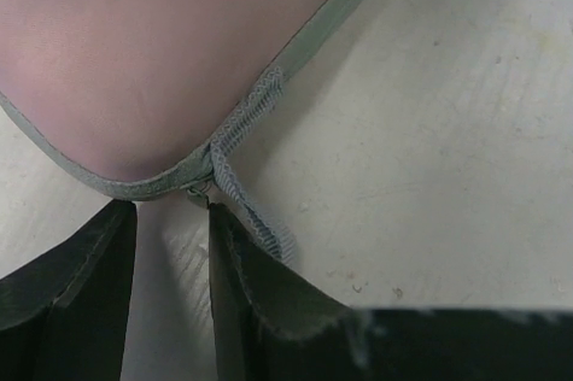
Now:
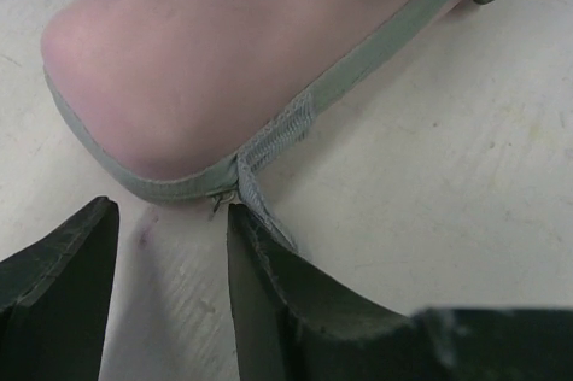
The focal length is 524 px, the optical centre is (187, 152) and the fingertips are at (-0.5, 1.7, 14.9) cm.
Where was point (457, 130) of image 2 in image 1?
[460, 47]
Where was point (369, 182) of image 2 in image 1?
[370, 110]
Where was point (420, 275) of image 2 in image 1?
[428, 202]
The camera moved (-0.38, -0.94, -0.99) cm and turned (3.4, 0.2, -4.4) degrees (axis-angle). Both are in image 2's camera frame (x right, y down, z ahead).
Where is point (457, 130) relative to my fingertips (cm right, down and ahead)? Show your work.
Match in image 1: (460, 47)
Lens distortion: small
Corrected for the turn = (460, 47) rotated by (-3.4, -0.2, 4.4) degrees = (461, 100)
Parallax in y = 100 - 130 = -30 px
Pixels from centre = 100 - 152 = -52 px
Depth = (focal length · move down - pixels from centre · move ahead) / parallax = (524 · (-0.94) - (-52) · (-0.99)) / (-30) = (-492.56 - 51.48) / (-30) = -544.04 / (-30) = 18.1 cm
Right of the camera = (x - centre x) · depth / focal length = (457 - 187) · 18.1 / 524 = 9.3 cm
Down from the camera = (y - centre y) · depth / focal length = (130 - 152) · 18.1 / 524 = -0.8 cm
Offset = (right, down, depth) - fingertips = (9.3, -0.8, 18.1) - (-0.5, 1.7, 14.9) = (9.8, -2.5, 3.2) cm
Between the fingers? no
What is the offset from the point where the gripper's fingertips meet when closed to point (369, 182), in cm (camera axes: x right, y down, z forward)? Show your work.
Match in image 1: (370, 110)
Lens distortion: small
Corrected for the turn = (370, 110) rotated by (-3.4, -0.2, 4.4) degrees = (369, 155)
Parallax in y = 155 - 182 = -27 px
Pixels from centre = 155 - 152 = 3 px
Depth = (focal length · move down - pixels from centre · move ahead) / parallax = (524 · (-0.94) - 3 · (-0.99)) / (-27) = (-492.56 - (-2.97)) / (-27) = -489.59 / (-27) = 18.1 cm
Right of the camera = (x - centre x) · depth / focal length = (369 - 187) · 18.1 / 524 = 6.3 cm
Down from the camera = (y - centre y) · depth / focal length = (182 - 152) · 18.1 / 524 = 1.0 cm
Offset = (right, down, depth) - fingertips = (6.3, 1.0, 18.1) - (-0.5, 1.7, 14.9) = (6.8, -0.7, 3.2) cm
Between the fingers? no
